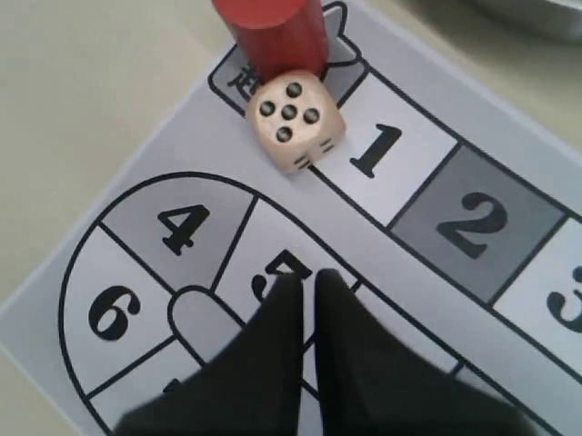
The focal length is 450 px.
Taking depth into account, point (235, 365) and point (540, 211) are 14 centimetres apart.
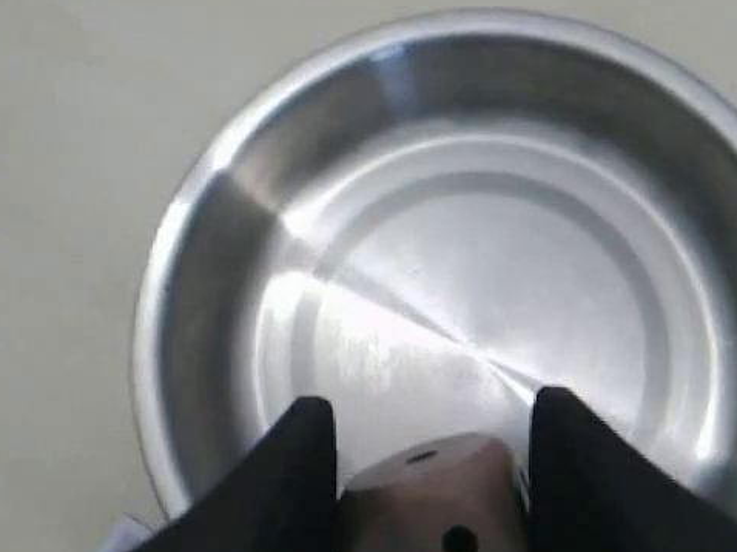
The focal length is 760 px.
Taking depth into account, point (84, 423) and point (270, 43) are 14 centimetres apart.
